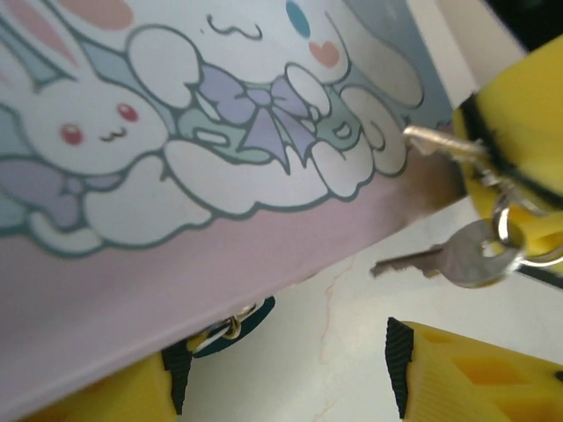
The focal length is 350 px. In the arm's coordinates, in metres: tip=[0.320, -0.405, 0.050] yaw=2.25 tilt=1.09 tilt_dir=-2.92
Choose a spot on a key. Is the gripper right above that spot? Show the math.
Key: pixel (462, 259)
Spot straight below the gripper: (226, 348)
Error right in the image ≈ 0.000 m
Error up in the image ≈ 0.009 m
Image right, in the arm's axes = (cos(yaw), sin(yaw)) = (cos(2.25), sin(2.25)) = (-0.628, 0.778)
Image up, in the arm's axes = (-sin(yaw), cos(yaw)) = (-0.778, -0.628)
Move = error right × image right + error up × image up = 0.000 × (-0.628, 0.778) + 0.009 × (-0.778, -0.628) = (-0.007, -0.006) m
Goal = tip + move = (0.320, -0.405) + (-0.007, -0.006) = (0.313, -0.411) m
Distance to move = √((-0.007)² + (-0.006)²) = 0.009 m
Lined up (within 0.02 m)? 0.009 < 0.02, so yes
